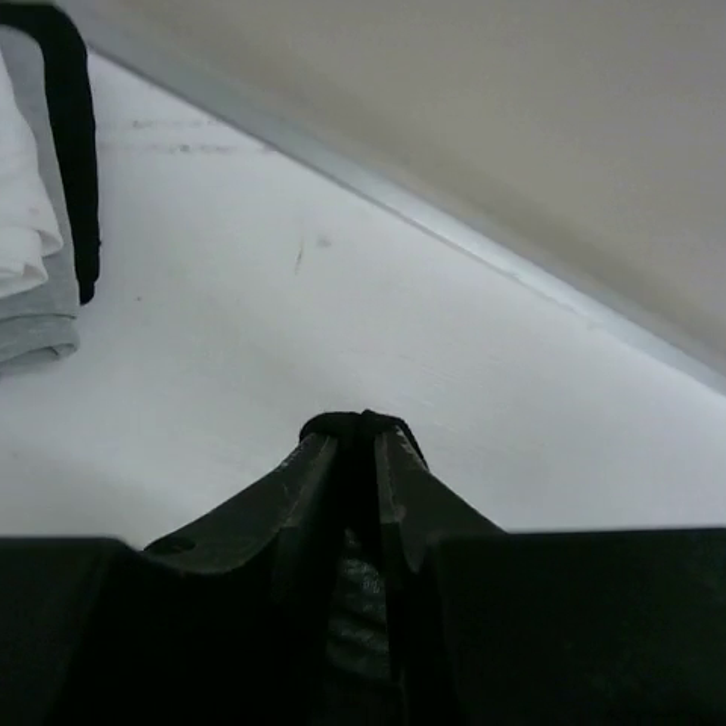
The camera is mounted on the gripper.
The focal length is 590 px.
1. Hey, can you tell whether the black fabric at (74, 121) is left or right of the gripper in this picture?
left
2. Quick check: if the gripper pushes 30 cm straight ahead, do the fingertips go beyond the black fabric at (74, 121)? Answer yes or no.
yes
